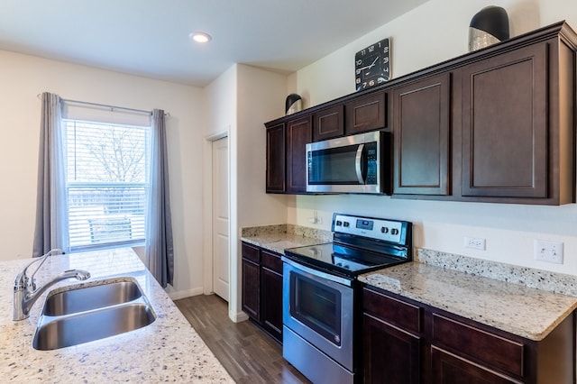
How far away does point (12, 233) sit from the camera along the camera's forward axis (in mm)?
3033

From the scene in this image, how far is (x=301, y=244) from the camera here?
115 inches

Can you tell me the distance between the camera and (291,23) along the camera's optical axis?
8.19 ft

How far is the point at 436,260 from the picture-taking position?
213cm

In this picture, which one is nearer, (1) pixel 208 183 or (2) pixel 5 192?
(2) pixel 5 192

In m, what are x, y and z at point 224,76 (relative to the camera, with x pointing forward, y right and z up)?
(3.58, -0.74, 1.35)

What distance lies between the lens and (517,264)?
1744 mm

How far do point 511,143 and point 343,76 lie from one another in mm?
1748

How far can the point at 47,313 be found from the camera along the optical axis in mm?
1553

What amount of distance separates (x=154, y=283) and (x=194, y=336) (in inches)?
28.1

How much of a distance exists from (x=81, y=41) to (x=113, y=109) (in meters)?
0.85

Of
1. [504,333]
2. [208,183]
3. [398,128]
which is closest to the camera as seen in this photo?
[504,333]

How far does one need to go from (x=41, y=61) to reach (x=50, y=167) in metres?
1.10

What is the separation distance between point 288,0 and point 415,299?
2.11 meters

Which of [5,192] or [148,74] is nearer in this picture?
[5,192]

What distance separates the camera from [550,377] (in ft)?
4.45

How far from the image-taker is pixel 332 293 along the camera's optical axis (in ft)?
6.84

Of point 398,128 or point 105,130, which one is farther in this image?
point 105,130

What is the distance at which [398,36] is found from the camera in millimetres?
2416

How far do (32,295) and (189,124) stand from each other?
305cm

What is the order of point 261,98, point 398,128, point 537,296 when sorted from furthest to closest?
point 261,98, point 398,128, point 537,296

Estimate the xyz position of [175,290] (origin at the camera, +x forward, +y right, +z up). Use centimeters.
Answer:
(399, -148, -129)

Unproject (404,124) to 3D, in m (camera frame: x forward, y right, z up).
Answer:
(2.02, 0.76, 0.44)
